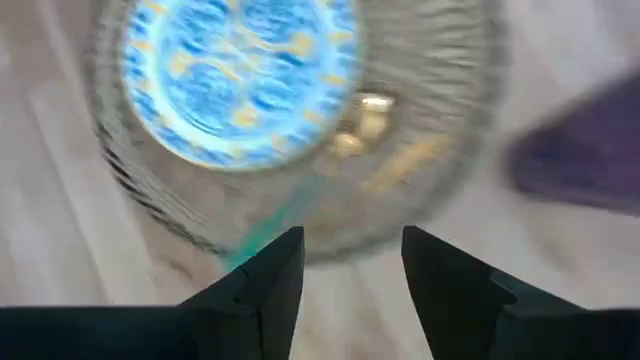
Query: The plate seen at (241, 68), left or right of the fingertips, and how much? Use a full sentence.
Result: I need to move sideways to line up with the plate seen at (241, 68), and the move is 82 mm to the left.
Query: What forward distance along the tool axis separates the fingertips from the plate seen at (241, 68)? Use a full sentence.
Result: The approach-axis offset between the TCP and the plate seen at (241, 68) is 201 mm.
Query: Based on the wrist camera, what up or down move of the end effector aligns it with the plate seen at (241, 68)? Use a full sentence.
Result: The up/down offset of the plate seen at (241, 68) from the tool axis, in the gripper's frame, is 49 mm up.
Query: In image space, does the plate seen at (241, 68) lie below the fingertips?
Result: No.
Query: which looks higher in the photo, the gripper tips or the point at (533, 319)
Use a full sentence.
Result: In the photo, the gripper tips appear higher than the point at (533, 319).
